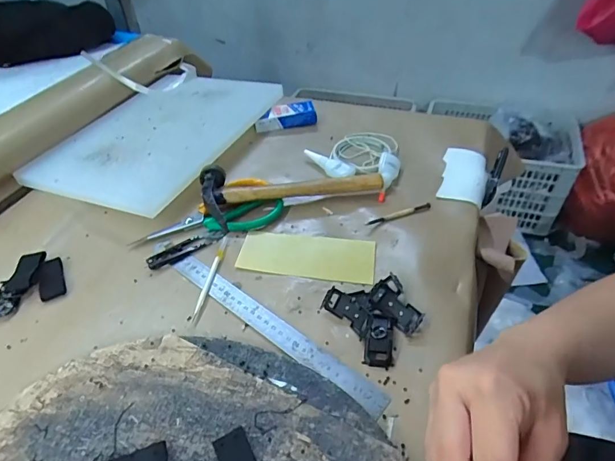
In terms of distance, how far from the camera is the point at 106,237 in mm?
551

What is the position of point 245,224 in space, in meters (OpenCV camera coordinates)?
(-0.079, -0.008, 0.542)

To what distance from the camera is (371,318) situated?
1.366 ft

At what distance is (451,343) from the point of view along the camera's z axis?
1.335 ft

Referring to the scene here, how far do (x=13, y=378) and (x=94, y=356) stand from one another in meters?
0.084

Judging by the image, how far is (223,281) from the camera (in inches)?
18.78

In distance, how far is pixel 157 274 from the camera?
0.494 meters

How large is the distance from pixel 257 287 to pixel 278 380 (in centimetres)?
12.4

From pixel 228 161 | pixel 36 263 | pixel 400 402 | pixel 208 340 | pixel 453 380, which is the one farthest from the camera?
pixel 228 161

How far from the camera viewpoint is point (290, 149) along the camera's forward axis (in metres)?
0.705

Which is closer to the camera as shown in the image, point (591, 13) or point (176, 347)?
point (176, 347)

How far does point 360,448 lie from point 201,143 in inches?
19.66

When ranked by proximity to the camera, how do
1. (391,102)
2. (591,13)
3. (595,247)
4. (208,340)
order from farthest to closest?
(391,102) > (595,247) > (591,13) > (208,340)

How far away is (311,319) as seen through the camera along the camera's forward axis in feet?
1.438

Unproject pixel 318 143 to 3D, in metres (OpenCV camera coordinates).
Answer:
(0.018, -0.149, 0.733)

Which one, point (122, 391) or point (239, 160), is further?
point (239, 160)

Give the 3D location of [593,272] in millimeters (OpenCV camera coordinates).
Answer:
(928, 136, 1397)

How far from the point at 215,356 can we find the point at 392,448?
17.0cm

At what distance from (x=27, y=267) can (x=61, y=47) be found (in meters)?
0.655

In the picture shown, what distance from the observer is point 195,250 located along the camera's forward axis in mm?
521

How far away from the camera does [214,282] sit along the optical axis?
47.7 cm

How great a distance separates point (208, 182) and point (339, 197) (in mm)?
177

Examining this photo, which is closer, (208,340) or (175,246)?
(208,340)
